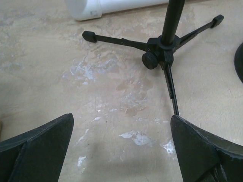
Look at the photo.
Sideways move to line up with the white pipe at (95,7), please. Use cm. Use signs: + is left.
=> +4.4
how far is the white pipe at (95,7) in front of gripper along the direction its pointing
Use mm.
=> 181
